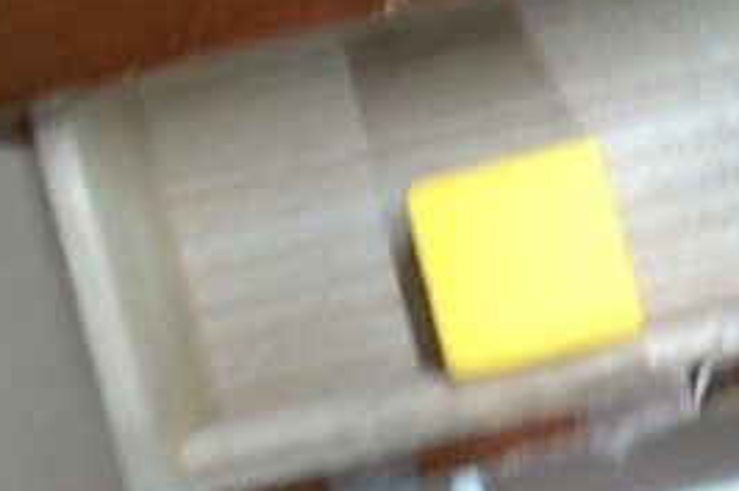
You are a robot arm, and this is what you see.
Suppose the right side of the image were blacked out. Would the yellow block at pixel (520, 253) be hidden?
yes
Is the yellow block at pixel (520, 253) more or less of a hazard to an arm working on the left side of the view than to one on the right?
less
